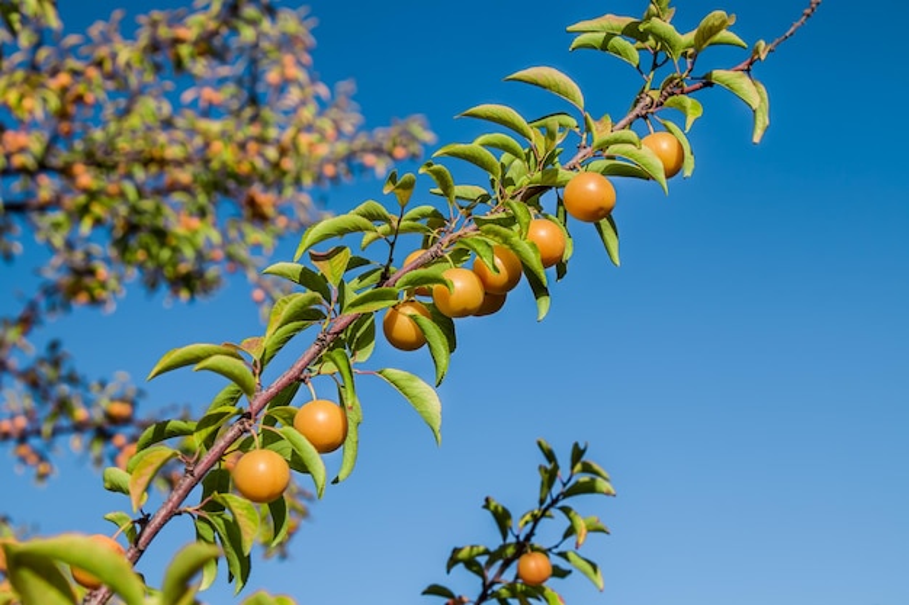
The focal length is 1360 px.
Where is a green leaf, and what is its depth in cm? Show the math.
Pixel: (189, 357)
Endpoints: (145, 377), (234, 348)
Size in the image = √((234 - 145)² + (377 - 348)²) = 94 px
Actual size ≈ 5.0 cm
Depth = focal length · actual size / size in the image = 1360 · 5.0 / 94 = 72.3 cm
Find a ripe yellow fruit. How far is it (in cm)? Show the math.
Pixel: (262, 475)
Endpoints: (233, 476), (289, 475)
Size in the image = √((289 - 233)² + (476 - 475)²) = 56 px
Actual size ≈ 3.0 cm
Depth = focal length · actual size / size in the image = 1360 · 3.0 / 56 = 72.9 cm
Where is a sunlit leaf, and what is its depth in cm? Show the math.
Pixel: (417, 396)
Endpoints: (389, 367), (440, 441)
Size in the image = √((440 - 389)² + (441 - 367)²) = 90 px
Actual size ≈ 5.3 cm
Depth = focal length · actual size / size in the image = 1360 · 5.3 / 90 = 80.1 cm
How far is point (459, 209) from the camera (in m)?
0.820
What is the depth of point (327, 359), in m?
0.752
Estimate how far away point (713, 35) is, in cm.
82.8
